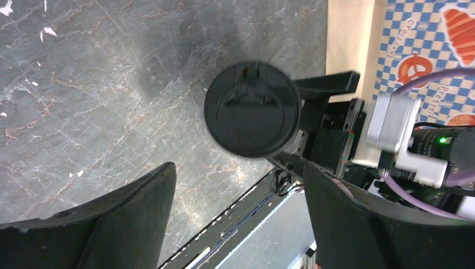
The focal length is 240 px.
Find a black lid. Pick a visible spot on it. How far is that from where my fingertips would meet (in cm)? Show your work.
Where the fingertips would meet: at (238, 165), depth ≈ 14.9 cm
Black lid: at (252, 109), depth ≈ 20.9 cm
Ahead = object depth - fingertip depth = 20.9 - 14.9 = 6.0 cm
Right of the fingertips ≈ 1.1 cm
Down from the fingertips ≈ -4.1 cm
Straight-line distance = sqrt(ahead^2 + right^2 + down^2) = sqrt(6.0^2 + 1.1^2 + (-4.1)^2) = 7.3 cm
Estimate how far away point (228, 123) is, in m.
0.212
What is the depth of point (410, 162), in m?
0.184
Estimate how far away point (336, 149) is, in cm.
23.3
